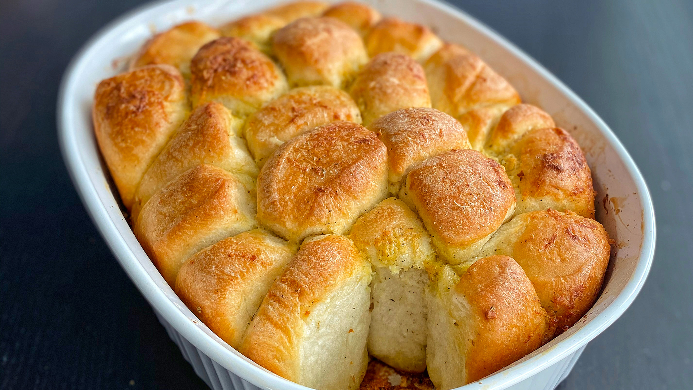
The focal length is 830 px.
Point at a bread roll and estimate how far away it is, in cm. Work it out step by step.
Location: (396, 282)
Edge pixels: (389, 198), (403, 370)
Size in pixels = sqrt((403 - 389)^2 + (370 - 198)^2) = 173 px
True size ≈ 7.0 cm
Distance from the camera = focal length * true size / size in pixels = 830 * 7.0 / 173 = 33.6 cm
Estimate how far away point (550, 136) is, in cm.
36.8
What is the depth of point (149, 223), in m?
0.353
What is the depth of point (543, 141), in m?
0.365
